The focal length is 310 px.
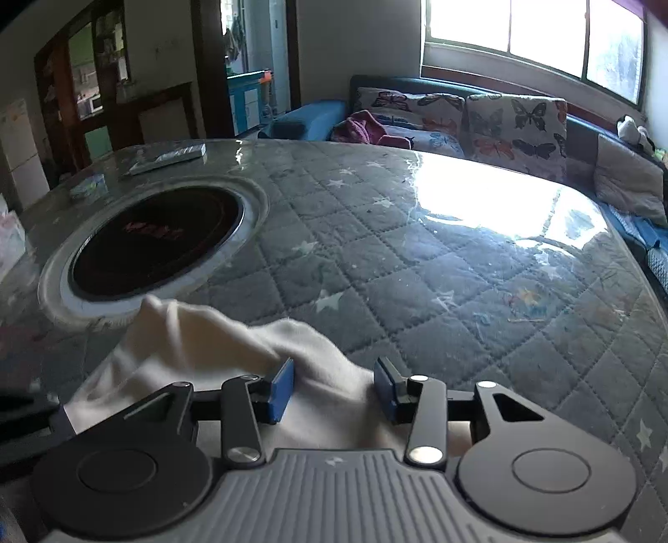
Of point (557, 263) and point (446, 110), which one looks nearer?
point (557, 263)

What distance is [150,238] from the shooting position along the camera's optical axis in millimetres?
312

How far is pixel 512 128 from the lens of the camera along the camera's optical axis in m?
1.310

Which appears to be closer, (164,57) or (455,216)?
(455,216)

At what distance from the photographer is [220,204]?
0.359 meters

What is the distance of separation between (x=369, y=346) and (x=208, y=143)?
0.599m

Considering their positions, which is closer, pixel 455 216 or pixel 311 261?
pixel 311 261

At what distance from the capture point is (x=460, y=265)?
0.258 metres

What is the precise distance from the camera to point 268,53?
10.306ft

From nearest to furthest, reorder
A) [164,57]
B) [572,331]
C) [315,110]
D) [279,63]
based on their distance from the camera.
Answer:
1. [572,331]
2. [315,110]
3. [164,57]
4. [279,63]

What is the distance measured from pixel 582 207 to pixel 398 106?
4.545 ft

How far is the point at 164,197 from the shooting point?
390mm

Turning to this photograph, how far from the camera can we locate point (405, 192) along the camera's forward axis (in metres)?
0.362

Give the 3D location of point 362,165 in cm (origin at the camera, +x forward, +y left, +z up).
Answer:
(42.9, -3.9, 18.0)

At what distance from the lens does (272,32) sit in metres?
2.946

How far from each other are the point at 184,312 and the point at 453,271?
0.211 m

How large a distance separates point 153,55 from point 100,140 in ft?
4.460

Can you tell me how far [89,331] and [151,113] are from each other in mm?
2724

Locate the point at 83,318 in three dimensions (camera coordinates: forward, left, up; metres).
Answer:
(0.217, 0.235, -0.028)

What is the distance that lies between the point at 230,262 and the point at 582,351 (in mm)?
307

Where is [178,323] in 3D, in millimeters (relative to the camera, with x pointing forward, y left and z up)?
(175, 98, -22)

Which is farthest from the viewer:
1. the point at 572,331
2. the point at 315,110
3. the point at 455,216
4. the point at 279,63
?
the point at 279,63

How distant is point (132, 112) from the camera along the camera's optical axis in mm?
1853
